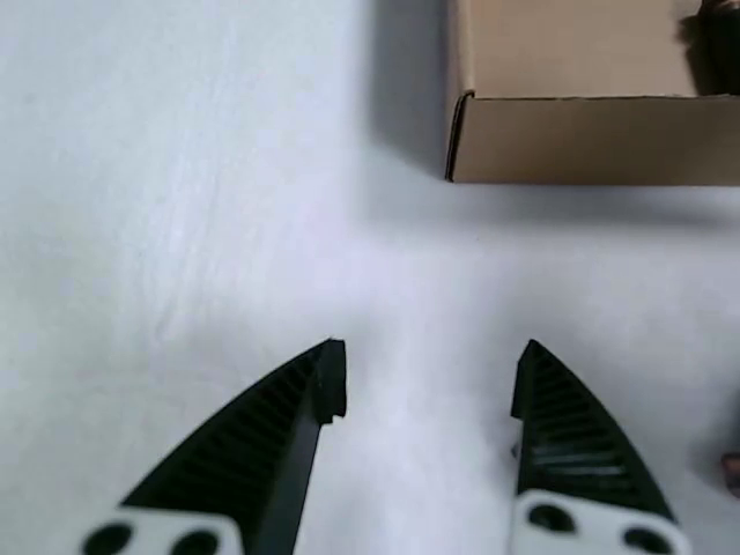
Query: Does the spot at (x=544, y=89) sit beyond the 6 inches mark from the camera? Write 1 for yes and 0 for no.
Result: 1
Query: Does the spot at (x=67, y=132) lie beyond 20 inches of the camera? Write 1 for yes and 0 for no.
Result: 0
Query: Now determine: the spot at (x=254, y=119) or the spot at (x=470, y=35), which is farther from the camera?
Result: the spot at (x=254, y=119)
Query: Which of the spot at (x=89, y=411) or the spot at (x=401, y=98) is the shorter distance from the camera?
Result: the spot at (x=89, y=411)
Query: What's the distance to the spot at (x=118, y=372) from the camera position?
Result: about 7.2 inches
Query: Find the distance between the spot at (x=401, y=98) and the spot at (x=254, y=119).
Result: about 2.5 inches
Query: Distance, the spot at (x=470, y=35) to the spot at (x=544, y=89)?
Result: about 2.6 inches
